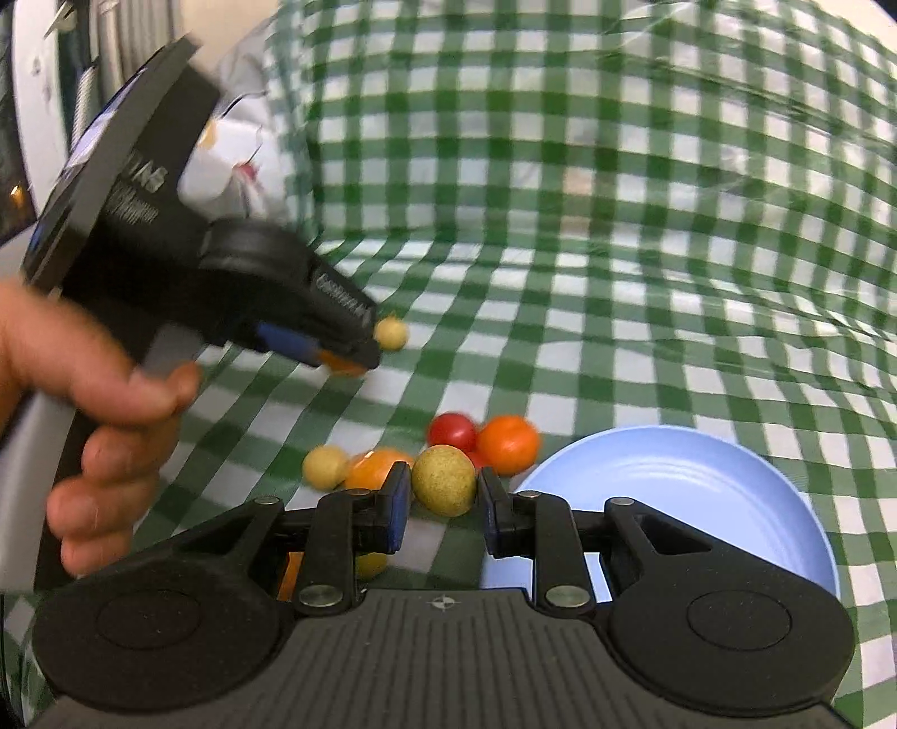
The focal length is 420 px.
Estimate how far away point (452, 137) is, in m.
0.434
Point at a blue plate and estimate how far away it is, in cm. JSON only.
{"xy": [711, 484], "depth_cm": 21.4}
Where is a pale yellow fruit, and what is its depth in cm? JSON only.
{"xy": [443, 474], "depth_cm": 14.0}
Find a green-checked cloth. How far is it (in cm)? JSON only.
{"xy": [611, 213], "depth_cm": 42.7}
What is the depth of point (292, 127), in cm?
43.6
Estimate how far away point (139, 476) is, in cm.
11.4
